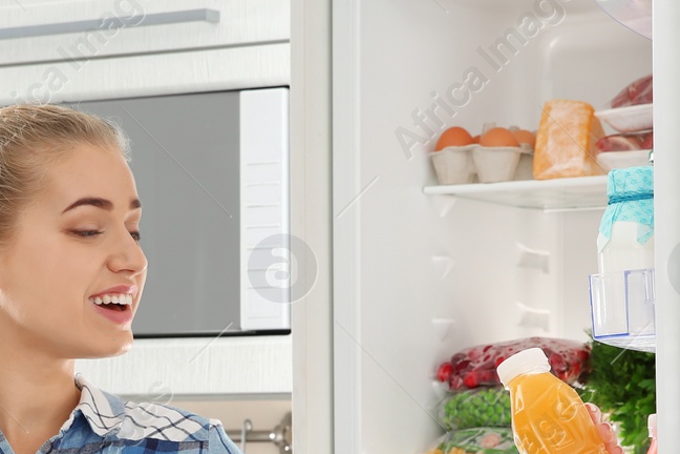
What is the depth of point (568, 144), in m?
3.649
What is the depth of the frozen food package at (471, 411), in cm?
362.0
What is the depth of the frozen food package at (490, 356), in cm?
364.4
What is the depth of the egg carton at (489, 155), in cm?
368.2
